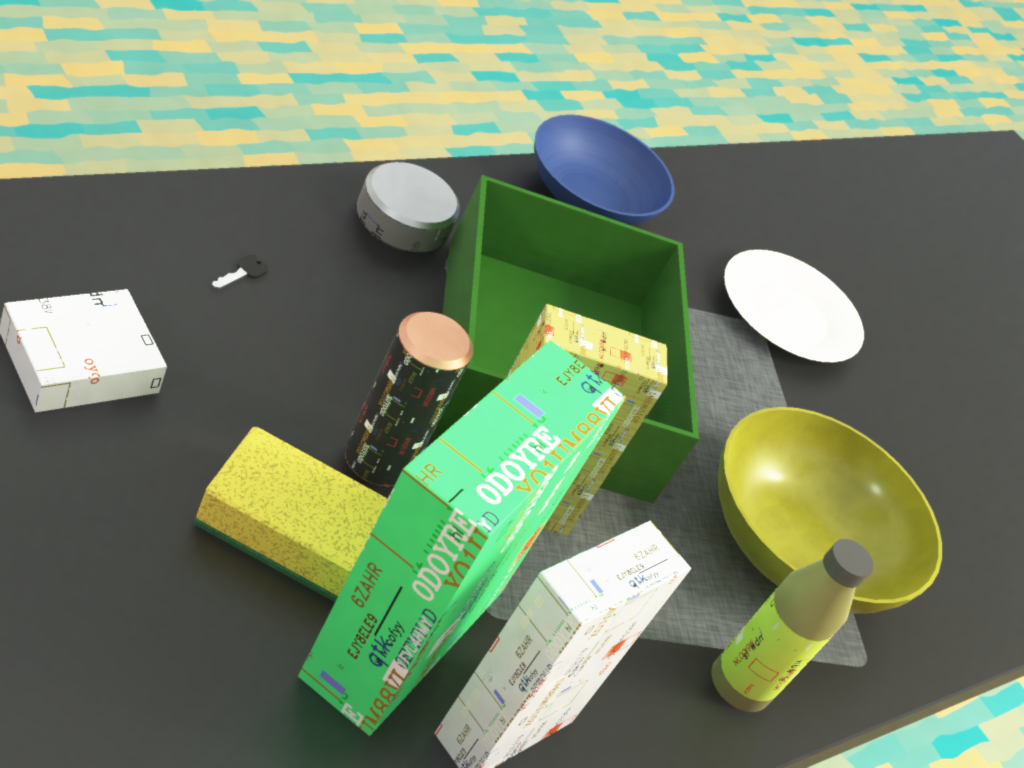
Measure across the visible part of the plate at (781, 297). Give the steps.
Actual size ≈ 14.7 cm
Opposite edges: (729, 262), (858, 348)
Size in pixels = √((858 - 729)² + (348 - 262)²) = 155 px
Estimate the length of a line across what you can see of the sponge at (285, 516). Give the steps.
Actual size ≈ 7.8 cm
Opposite edges: (261, 561), (317, 460)
Size in pixels = √((317 - 261)² + (561 - 460)²) = 115 px
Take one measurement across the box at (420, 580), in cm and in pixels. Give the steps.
Actual size ≈ 26.2 cm
Opposite edges: (338, 709), (566, 352)
Size in pixels = √((566 - 338)² + (709 - 352)²) = 424 px
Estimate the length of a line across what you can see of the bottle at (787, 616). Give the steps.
Actual size ≈ 4.7 cm
Opposite edges: (767, 599), (821, 647)
Size in pixels = √((821 - 767)² + (647 - 599)²) = 72 px
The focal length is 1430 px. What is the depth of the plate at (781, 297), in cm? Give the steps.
Depth = focal length × actual size / size in pixels = 1430 × 14.7 / 155 = 135.6 cm
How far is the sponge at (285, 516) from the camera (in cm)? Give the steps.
Depth = focal length × actual size / size in pixels = 1430 × 7.8 / 115 = 97.0 cm
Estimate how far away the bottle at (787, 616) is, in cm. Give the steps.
Depth = focal length × actual size / size in pixels = 1430 × 4.7 / 72 = 93.3 cm
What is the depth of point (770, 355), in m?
1.32
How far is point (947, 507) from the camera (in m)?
1.27
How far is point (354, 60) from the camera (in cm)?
287.4
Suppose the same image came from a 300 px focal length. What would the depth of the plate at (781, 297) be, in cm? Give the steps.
Depth = focal length × actual size / size in pixels = 300 × 14.7 / 155 = 28.5 cm
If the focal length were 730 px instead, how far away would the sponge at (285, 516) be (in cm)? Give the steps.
Depth = focal length × actual size / size in pixels = 730 × 7.8 / 115 = 49.5 cm
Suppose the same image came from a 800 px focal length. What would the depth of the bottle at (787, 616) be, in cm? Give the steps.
Depth = focal length × actual size / size in pixels = 800 × 4.7 / 72 = 52.2 cm
